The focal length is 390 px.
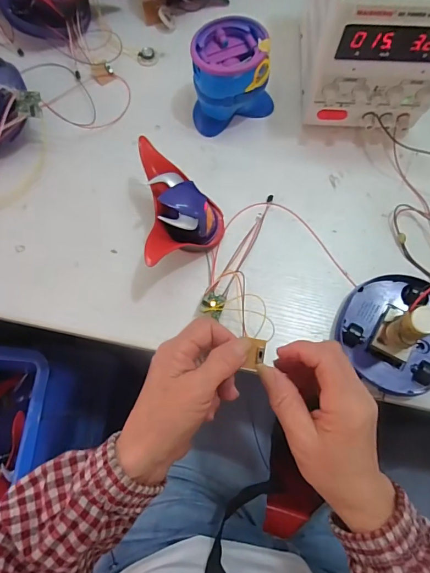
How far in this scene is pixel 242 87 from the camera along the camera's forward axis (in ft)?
1.33

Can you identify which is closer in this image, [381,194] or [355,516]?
[355,516]

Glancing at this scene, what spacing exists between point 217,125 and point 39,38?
9.83 inches

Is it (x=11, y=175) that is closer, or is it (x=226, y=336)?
(x=226, y=336)

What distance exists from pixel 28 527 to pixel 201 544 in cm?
20.1

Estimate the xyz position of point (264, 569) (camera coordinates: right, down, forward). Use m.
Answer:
(0.048, 0.276, 0.377)

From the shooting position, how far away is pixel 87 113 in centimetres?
44.6

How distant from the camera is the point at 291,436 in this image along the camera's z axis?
278 millimetres

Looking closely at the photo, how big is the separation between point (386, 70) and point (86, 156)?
32.1 centimetres

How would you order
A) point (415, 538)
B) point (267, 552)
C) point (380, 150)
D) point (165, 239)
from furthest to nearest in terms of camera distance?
point (380, 150), point (267, 552), point (165, 239), point (415, 538)

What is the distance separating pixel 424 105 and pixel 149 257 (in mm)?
328

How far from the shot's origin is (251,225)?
41.7 cm

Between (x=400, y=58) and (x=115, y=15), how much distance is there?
0.35 m

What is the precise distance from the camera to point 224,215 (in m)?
0.42

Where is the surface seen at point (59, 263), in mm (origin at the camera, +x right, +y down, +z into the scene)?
(-163, -24, 403)

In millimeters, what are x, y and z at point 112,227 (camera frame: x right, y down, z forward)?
(-111, -64, 418)

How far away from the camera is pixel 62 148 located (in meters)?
0.43

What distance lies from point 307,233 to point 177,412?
241mm

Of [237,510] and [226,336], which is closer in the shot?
[226,336]

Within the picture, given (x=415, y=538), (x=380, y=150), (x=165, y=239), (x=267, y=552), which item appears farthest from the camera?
(x=380, y=150)

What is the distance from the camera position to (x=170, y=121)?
0.46 meters

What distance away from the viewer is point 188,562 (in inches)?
15.18

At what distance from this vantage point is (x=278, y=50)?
476mm
